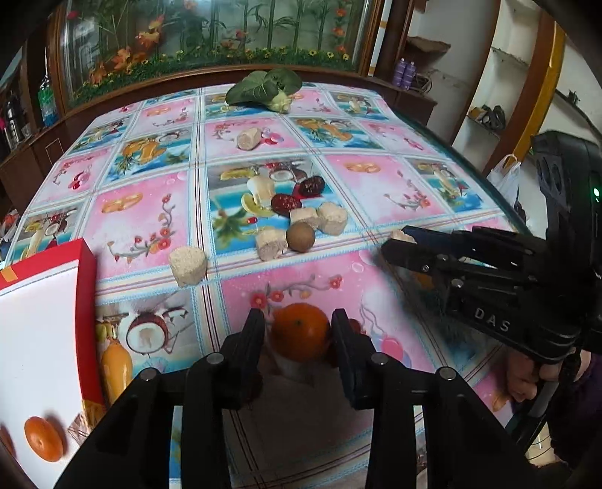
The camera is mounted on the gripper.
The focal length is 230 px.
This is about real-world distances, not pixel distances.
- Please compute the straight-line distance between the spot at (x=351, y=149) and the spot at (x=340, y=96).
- About 11.4 inches
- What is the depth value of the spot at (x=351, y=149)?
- About 12.1 inches
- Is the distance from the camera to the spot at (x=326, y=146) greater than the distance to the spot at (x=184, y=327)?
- Yes
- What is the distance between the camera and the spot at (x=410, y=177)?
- About 11.3 inches
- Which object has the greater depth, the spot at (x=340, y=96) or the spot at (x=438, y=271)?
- The spot at (x=340, y=96)
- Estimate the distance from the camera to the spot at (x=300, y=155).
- About 10.7 inches
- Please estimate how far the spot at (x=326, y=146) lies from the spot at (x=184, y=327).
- About 11.2 inches
